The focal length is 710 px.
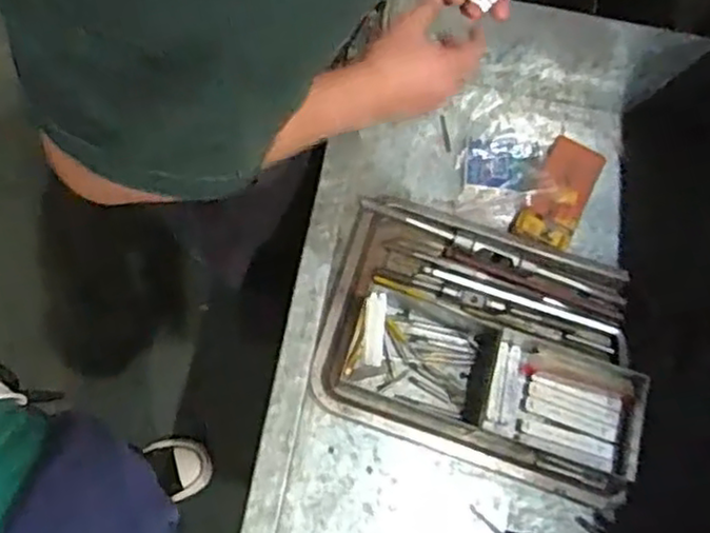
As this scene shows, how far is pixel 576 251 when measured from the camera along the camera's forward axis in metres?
0.846

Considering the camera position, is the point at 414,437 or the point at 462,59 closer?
the point at 462,59

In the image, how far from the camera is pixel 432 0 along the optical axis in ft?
2.005

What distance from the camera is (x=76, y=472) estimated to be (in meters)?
0.313

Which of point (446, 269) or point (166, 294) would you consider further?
point (166, 294)

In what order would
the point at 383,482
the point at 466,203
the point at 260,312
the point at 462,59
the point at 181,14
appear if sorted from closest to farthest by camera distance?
1. the point at 181,14
2. the point at 462,59
3. the point at 383,482
4. the point at 466,203
5. the point at 260,312

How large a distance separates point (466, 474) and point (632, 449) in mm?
167

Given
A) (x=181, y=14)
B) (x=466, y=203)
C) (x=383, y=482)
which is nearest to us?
(x=181, y=14)

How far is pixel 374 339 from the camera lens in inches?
30.19

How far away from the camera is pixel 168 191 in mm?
345

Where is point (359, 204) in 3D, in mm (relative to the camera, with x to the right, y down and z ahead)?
(4, -73, 824)

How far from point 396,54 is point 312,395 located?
1.206 ft

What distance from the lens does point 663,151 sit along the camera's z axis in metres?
0.875

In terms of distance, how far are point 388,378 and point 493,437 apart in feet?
0.398

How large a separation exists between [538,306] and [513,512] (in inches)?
8.54

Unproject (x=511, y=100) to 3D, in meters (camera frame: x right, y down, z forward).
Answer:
(0.196, -0.213, 0.908)

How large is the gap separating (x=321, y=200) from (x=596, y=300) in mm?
351

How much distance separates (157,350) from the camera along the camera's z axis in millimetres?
1297

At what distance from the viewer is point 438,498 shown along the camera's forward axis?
0.744 m

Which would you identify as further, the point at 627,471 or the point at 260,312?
the point at 260,312

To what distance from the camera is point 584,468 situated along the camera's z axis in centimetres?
74.6

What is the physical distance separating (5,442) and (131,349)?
3.345 ft

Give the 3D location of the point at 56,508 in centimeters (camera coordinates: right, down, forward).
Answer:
(-13.1, 10.5, 30.6)
